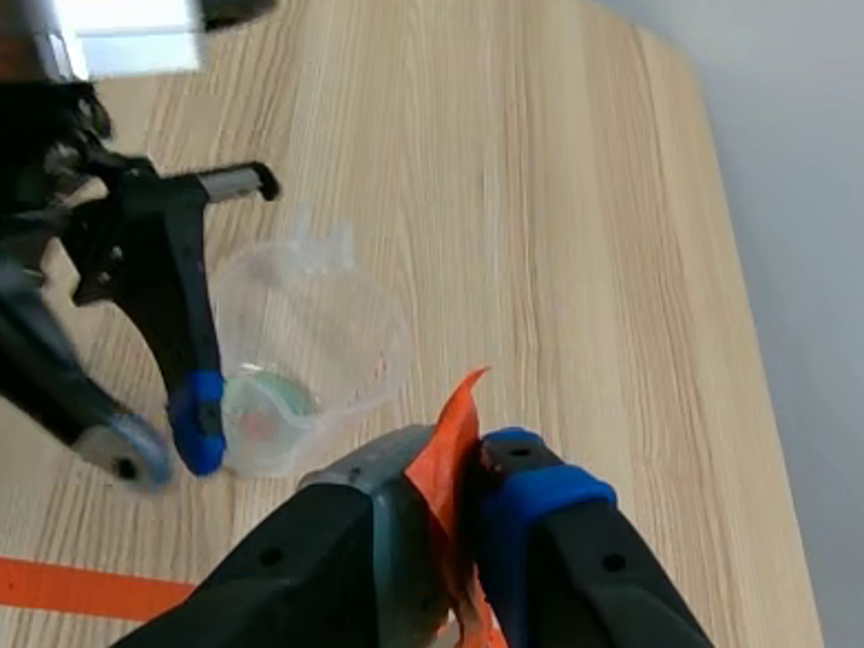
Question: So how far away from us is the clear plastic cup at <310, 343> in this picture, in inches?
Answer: 19.4

